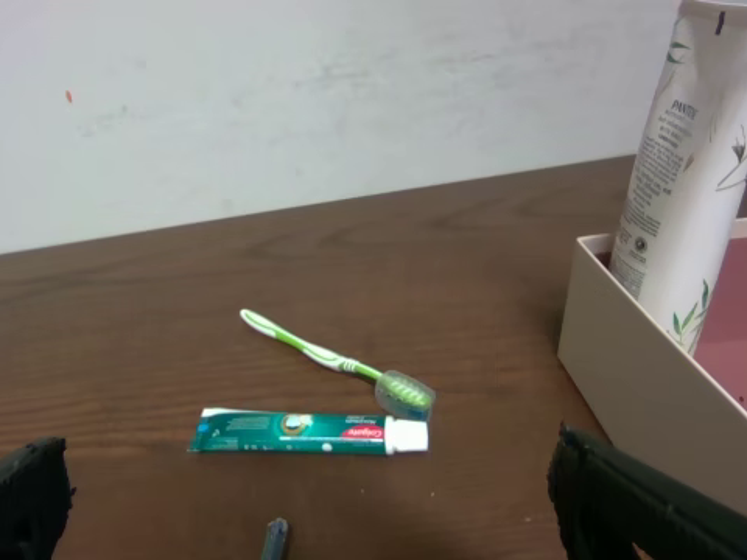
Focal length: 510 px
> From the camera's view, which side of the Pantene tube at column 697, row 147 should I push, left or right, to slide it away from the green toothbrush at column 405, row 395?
Left
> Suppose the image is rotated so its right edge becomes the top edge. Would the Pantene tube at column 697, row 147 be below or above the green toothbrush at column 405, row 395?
Above
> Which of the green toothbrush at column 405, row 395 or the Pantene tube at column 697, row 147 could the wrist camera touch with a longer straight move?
The green toothbrush
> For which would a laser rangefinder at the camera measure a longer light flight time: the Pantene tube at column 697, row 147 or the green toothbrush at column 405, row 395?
The green toothbrush
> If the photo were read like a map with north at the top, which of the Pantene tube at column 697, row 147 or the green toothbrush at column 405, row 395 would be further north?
The Pantene tube
